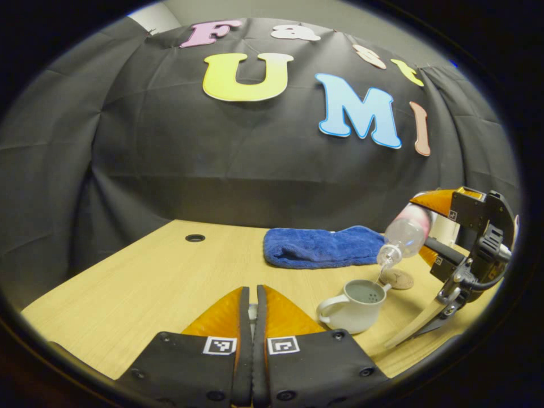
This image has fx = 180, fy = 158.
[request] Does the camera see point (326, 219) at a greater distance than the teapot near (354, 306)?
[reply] Yes
